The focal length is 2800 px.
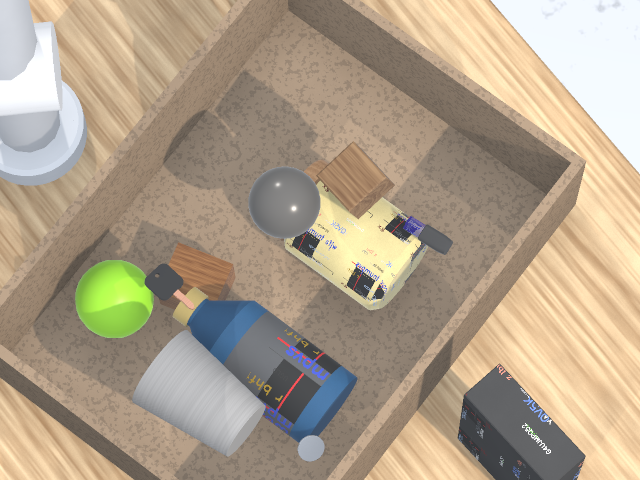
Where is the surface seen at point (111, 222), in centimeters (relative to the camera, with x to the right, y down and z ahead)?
(-17.1, -1.4, 228.9)

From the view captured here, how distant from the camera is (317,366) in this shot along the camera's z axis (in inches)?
85.87

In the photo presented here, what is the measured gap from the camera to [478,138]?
7.535ft

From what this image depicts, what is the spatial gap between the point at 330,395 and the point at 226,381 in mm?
84

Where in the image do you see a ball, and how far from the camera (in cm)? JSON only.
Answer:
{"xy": [284, 202], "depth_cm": 217.0}

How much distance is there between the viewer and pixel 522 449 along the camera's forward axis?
2.083 m

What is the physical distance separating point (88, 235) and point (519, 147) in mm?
354

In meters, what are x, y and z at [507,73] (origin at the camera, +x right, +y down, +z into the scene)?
(0.156, -0.139, 2.335)

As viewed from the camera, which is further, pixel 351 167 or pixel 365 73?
pixel 365 73

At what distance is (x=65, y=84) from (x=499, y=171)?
365 millimetres

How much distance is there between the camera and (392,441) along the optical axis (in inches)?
88.44

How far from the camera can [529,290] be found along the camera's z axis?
89.89 inches

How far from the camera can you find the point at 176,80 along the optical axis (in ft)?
7.254

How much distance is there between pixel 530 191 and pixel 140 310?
1.109ft

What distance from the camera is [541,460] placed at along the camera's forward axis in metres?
2.080

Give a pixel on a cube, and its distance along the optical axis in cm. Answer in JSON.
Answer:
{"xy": [355, 180], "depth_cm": 218.1}

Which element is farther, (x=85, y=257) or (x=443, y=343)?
(x=85, y=257)

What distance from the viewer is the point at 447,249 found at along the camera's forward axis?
220.8 cm
